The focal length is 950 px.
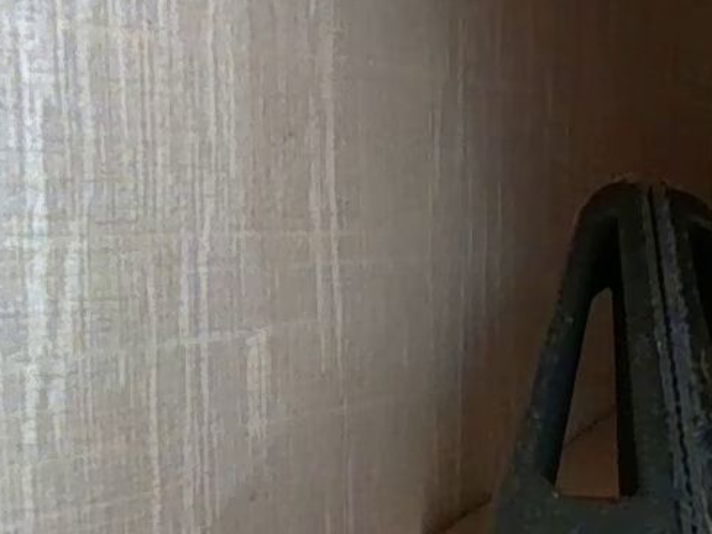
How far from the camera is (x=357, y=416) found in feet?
0.606

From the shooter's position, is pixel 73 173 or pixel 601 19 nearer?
pixel 73 173

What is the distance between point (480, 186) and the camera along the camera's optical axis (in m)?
0.197

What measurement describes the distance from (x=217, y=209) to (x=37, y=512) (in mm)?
51

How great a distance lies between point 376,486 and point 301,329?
0.125 ft

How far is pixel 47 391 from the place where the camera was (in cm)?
14.8

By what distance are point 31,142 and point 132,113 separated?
0.015m

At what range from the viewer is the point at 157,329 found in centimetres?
15.8

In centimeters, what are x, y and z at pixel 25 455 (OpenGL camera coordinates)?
(-4.5, -2.7, -14.7)

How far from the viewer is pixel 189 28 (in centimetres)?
15.4

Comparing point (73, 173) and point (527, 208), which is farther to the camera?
point (527, 208)

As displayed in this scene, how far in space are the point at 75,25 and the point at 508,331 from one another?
0.350 feet

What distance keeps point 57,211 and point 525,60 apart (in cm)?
10.1

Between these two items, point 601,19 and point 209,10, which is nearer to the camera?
point 209,10

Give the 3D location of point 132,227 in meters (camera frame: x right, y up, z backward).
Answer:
(-0.032, 0.006, -0.152)

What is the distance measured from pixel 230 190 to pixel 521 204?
0.071 metres

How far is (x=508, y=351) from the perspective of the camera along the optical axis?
20.7cm

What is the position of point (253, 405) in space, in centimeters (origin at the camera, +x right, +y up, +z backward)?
(-1.6, -2.4, -17.0)

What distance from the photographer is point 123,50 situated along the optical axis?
0.148 metres

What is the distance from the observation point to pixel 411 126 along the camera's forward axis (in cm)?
18.3

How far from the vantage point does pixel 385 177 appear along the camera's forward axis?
181 millimetres
